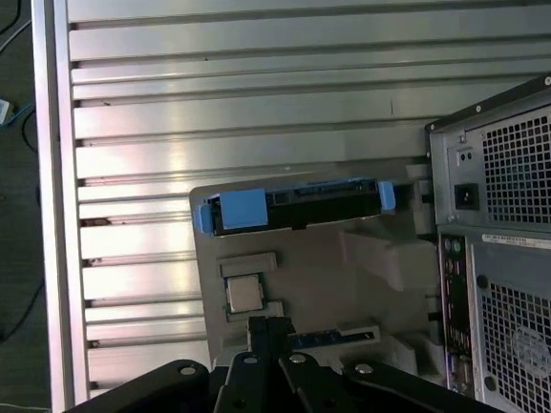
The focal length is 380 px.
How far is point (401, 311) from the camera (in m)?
0.371
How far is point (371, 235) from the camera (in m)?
0.374
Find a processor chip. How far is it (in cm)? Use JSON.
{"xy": [243, 291], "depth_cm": 35.8}
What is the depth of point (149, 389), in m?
0.097
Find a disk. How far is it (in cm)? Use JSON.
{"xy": [293, 205], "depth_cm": 22.4}
